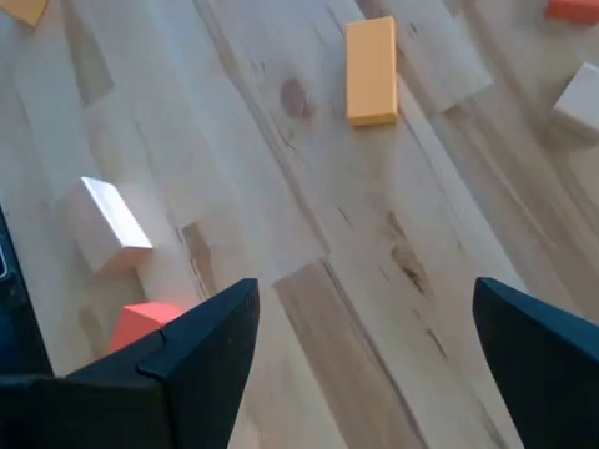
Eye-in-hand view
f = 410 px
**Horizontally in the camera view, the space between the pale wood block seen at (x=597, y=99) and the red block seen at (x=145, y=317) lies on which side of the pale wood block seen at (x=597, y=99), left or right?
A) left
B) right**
A

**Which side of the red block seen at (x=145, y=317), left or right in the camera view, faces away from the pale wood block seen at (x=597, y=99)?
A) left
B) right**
A

